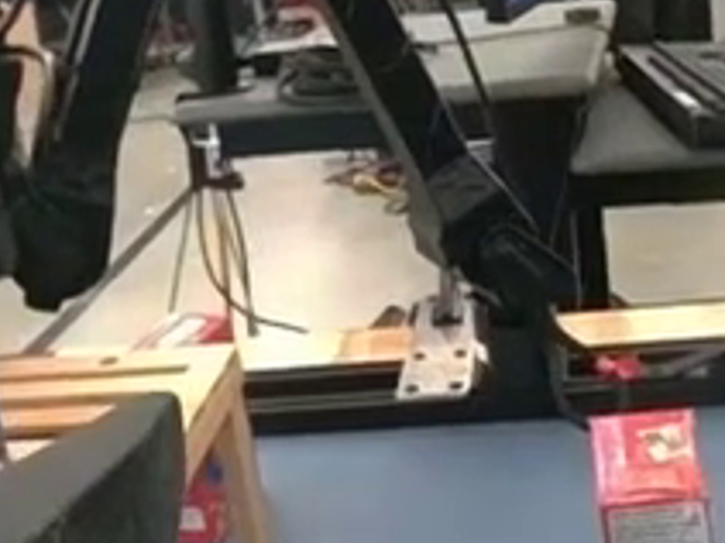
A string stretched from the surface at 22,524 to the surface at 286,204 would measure 4124 mm.
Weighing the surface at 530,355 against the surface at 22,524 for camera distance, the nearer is the surface at 22,524.
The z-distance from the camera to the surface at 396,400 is 746 mm.
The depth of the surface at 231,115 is 1191 mm.
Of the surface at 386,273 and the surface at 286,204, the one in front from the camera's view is the surface at 386,273.
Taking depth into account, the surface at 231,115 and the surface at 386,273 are 2193 mm apart.
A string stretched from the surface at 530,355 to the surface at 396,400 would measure 94 mm.
